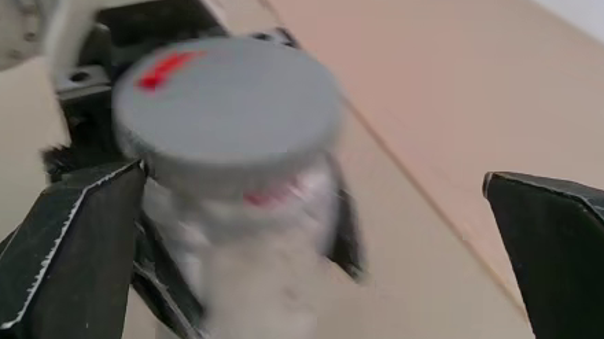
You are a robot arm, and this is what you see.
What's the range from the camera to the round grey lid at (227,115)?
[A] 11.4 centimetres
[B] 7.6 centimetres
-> [A] 11.4 centimetres
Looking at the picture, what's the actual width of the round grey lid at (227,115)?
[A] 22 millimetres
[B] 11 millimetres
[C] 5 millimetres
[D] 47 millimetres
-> [D] 47 millimetres
